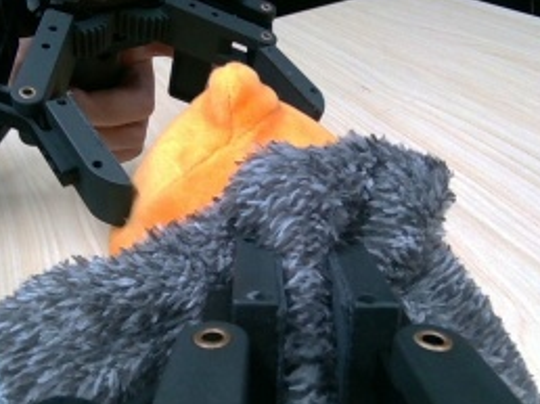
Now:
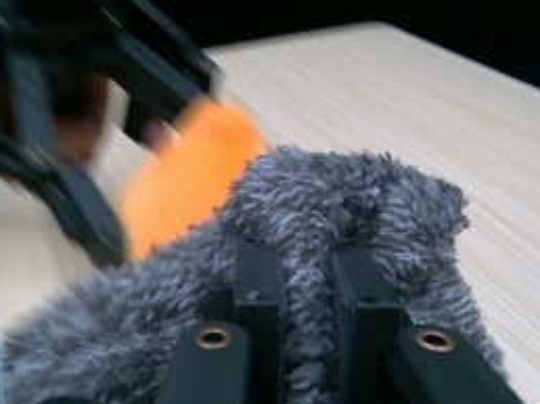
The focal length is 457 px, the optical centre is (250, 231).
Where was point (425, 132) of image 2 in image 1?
[472, 90]
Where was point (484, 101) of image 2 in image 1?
[537, 51]
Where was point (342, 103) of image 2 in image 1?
[376, 68]
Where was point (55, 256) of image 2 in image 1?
[82, 246]
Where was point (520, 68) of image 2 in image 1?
out of view
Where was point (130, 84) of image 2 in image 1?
moved
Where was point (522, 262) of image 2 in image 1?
out of view
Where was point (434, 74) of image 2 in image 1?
[477, 28]
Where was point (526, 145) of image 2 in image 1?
out of view
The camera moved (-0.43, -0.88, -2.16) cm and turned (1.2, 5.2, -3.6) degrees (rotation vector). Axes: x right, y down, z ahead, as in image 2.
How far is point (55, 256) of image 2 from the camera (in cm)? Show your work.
In image 1: (82, 246)
Lens distortion: small
With the camera's turn undone = (82, 246) rotated by (-1.2, -5.2, 3.6) degrees = (32, 244)
Disparity in x = 32 - 55 = -23 px
Pixels from centre = 32 - 250 = -218 px
Depth = (focal length × move right - pixels from centre × move ahead) / disparity = (457 × (-0.43) - (-218) × (-2.16)) / (-23) = (-196.51 - 470.88) / (-23) = -667.39 / (-23) = 29.0 cm
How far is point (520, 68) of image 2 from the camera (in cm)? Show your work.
In image 1: out of view, so can't triangulate
Estimated depth ≈ 146.4 cm
